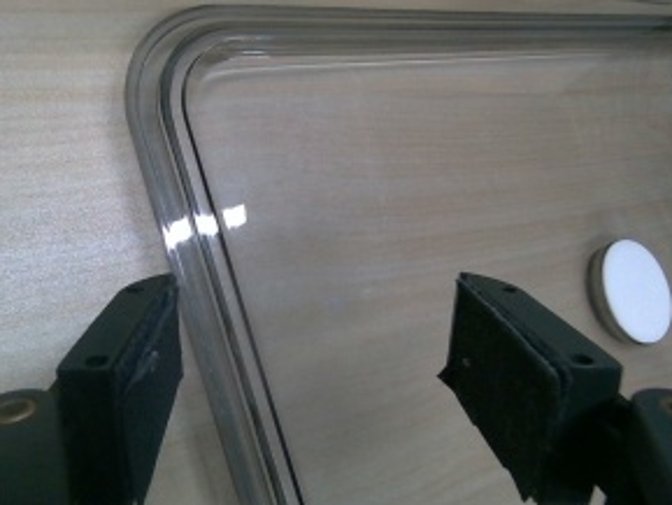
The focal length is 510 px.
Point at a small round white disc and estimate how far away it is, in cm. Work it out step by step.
Position in the image: (631, 278)
Opposite edges: (618, 243), (652, 342)
Size in pixels = √((652 - 618)² + (342 - 243)²) = 105 px
True size ≈ 3.5 cm
Distance = focal length · true size / size in pixels = 510 · 3.5 / 105 = 17.0 cm
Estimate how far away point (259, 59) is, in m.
0.13
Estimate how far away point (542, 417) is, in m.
0.07
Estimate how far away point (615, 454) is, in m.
0.06
